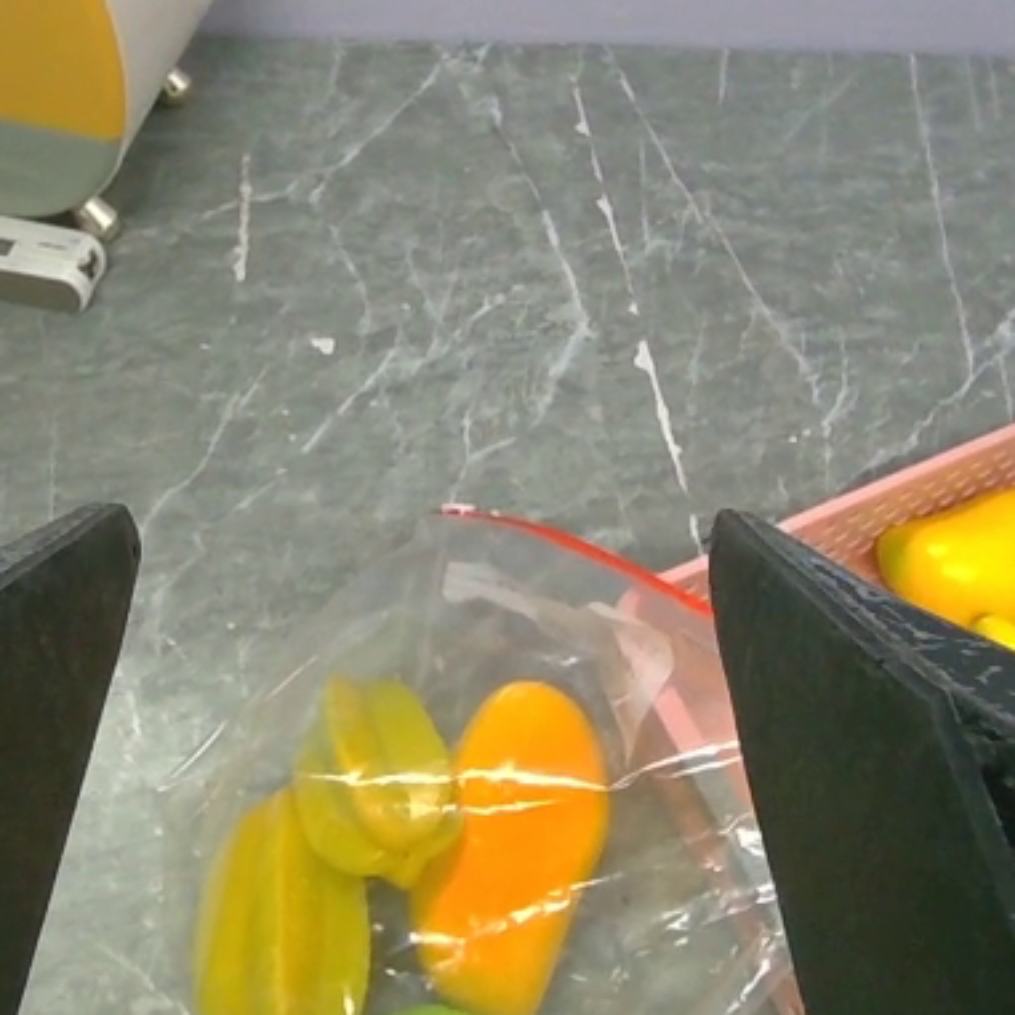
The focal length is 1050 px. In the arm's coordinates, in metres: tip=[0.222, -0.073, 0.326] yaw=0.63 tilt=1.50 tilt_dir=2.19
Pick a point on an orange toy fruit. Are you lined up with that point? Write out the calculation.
Orange toy fruit: pixel (515, 840)
Spot straight below the gripper: (363, 906)
Error right in the picture ≈ 0.053 m
Error up in the picture ≈ 0.023 m
Picture right, in the arm's axes = (cos(yaw), sin(yaw)) = (cos(0.63), sin(0.63)) = (0.808, 0.589)
Picture up, in the arm's axes = (-sin(yaw), cos(yaw)) = (-0.589, 0.808)
Move = error right × picture right + error up × picture up = 0.053 × (0.808, 0.589) + 0.023 × (-0.589, 0.808) = (0.029, 0.050) m
Goal = tip + move = (0.222, -0.073) + (0.029, 0.050) = (0.251, -0.023) m
Length of the move = √(0.029² + 0.050²) = 0.058 m
Lined up (within 0.02 m)? 0.058 ≥ 0.02, so no
